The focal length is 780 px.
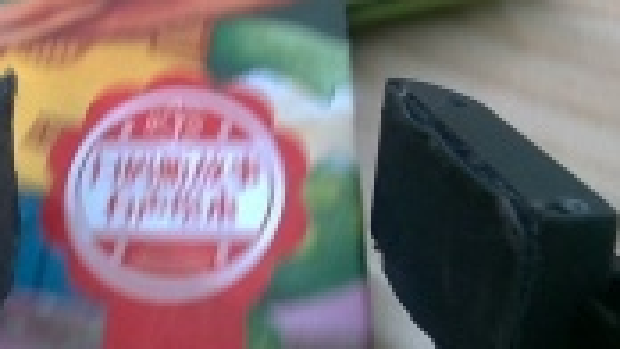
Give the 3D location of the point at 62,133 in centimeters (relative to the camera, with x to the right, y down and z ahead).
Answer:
(-3.2, -0.5, 9.6)

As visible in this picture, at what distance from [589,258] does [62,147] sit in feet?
0.194

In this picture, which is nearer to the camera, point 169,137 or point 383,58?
point 169,137

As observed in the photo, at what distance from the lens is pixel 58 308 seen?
0.286 feet

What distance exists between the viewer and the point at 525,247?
73 mm

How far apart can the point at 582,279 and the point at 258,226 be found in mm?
34

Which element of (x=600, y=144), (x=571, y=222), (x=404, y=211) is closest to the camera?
(x=571, y=222)

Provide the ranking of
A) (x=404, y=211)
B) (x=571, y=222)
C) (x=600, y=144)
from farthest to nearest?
1. (x=600, y=144)
2. (x=404, y=211)
3. (x=571, y=222)

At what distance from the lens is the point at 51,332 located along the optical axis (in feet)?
0.282

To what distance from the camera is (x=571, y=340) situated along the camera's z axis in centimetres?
7.7

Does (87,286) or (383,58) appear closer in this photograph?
(87,286)

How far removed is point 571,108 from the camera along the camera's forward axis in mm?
149

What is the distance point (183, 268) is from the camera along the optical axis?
0.090 m

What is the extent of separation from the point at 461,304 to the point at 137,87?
4.7 cm

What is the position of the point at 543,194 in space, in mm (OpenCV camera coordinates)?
(20, 1, 75)

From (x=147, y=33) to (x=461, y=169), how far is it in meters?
0.059

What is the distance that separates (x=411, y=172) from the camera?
91 mm

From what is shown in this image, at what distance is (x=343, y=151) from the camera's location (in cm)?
9.7

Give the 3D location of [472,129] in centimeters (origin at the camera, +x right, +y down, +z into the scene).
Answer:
(1.6, -0.5, 8.6)

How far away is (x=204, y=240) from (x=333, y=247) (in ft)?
0.048

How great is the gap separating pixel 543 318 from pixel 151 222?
0.042 m

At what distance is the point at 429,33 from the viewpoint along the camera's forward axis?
155 mm
